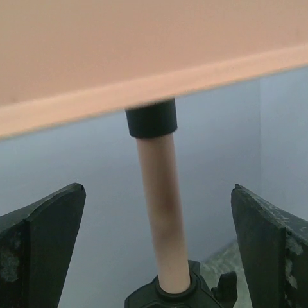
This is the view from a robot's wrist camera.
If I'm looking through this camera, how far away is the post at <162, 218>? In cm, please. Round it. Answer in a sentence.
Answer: The distance between the camera and the post at <162, 218> comes out to 14 centimetres.
